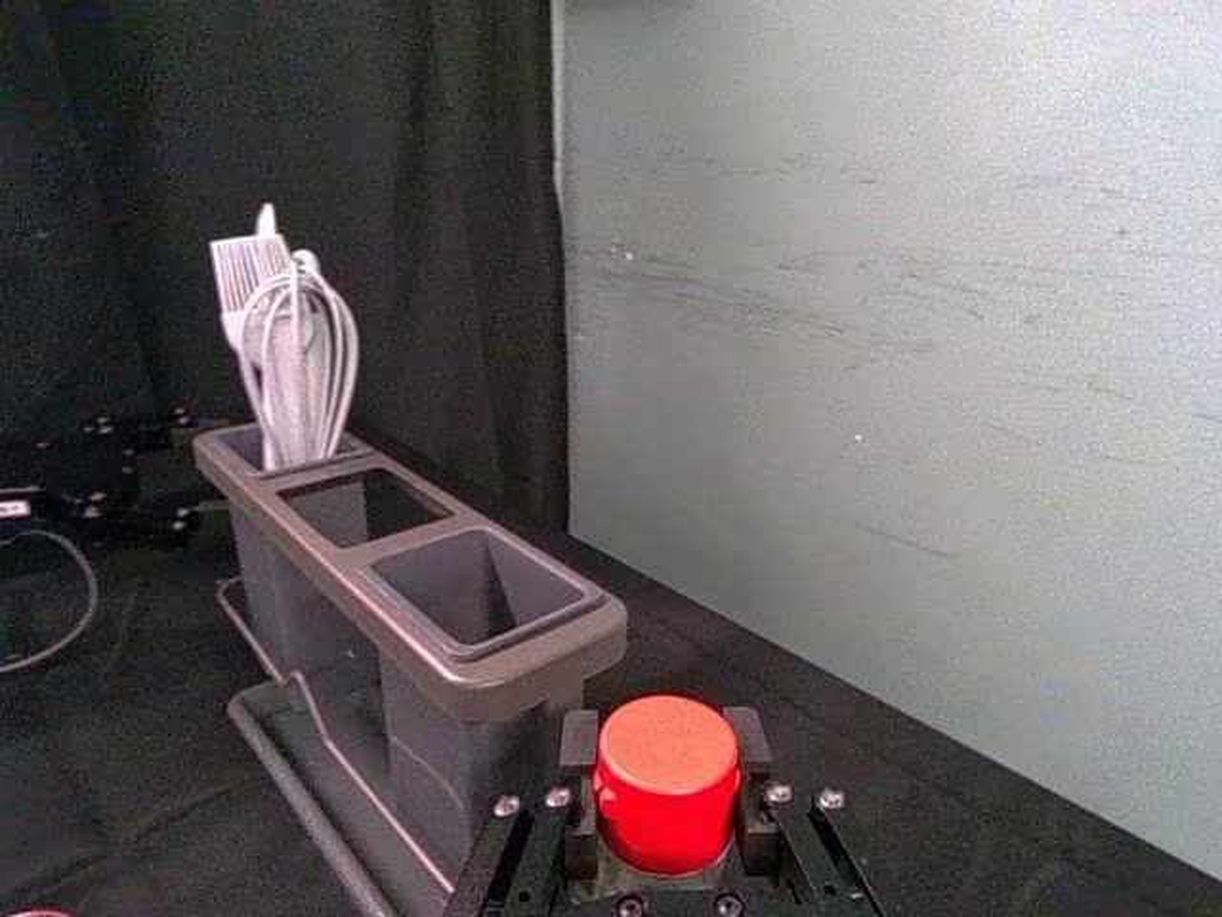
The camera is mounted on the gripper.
Question: How wide does the hand have to open to take the red cap at pixel (667, 780)?
Answer: Approx. 0.027 metres.

